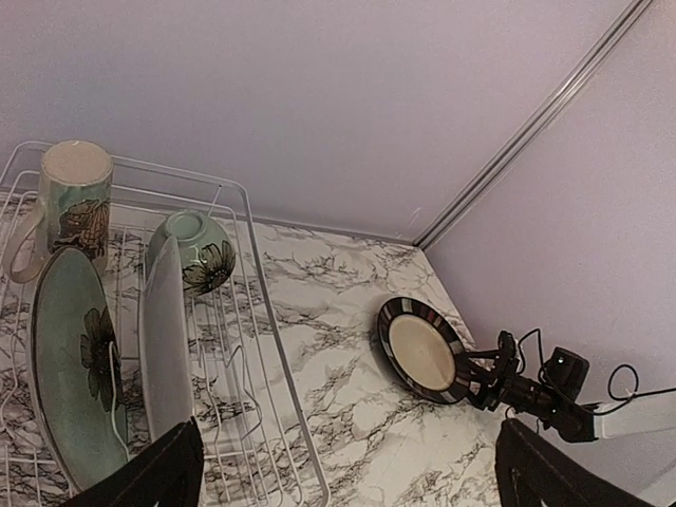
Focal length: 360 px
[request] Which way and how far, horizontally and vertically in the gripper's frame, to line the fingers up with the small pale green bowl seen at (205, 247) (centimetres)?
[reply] Move 16.3 cm left and 6.3 cm down.
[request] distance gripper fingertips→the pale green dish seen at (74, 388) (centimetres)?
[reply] The gap is 23.6 cm.
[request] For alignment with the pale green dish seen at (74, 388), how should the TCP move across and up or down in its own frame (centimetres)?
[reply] It's 20.4 cm left and 8.5 cm down in the gripper's frame.
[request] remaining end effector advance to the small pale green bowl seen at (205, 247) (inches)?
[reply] Around 11.8 in to go.
